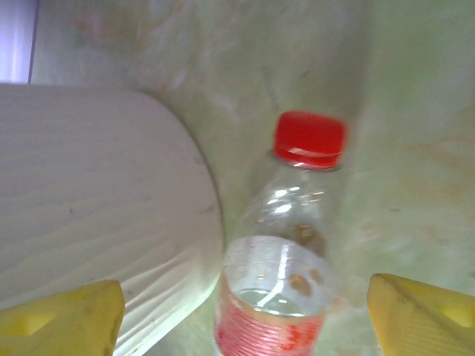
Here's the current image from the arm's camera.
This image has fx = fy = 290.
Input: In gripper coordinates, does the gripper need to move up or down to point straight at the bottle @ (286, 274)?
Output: The gripper should go down.
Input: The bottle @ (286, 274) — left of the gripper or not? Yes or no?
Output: No.
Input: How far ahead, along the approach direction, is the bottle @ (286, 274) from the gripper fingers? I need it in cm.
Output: About 3.7 cm along the axis.
